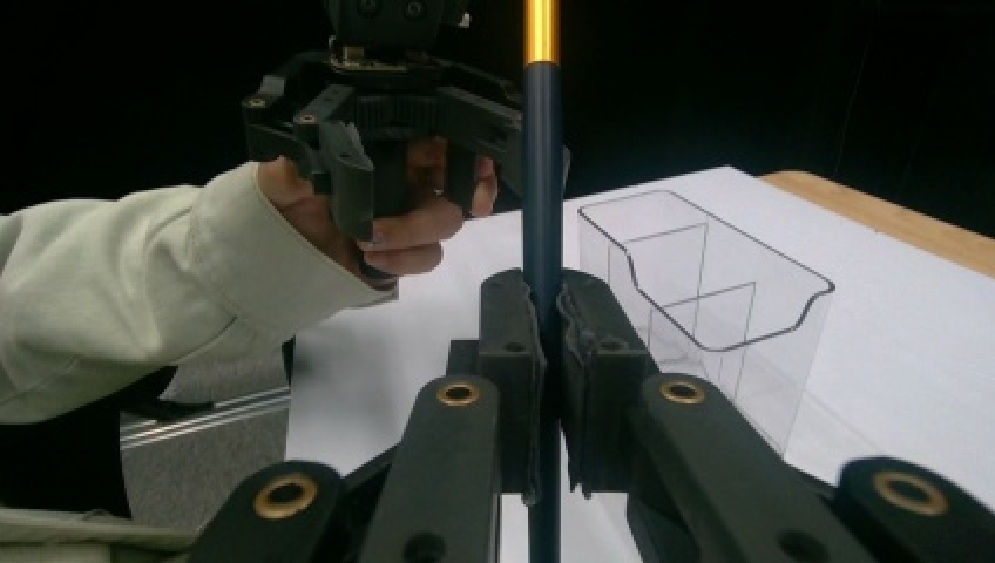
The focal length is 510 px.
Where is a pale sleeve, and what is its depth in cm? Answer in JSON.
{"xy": [170, 275], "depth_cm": 27.8}
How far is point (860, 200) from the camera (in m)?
0.536
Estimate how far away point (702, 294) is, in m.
0.293
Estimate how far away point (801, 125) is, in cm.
128.2
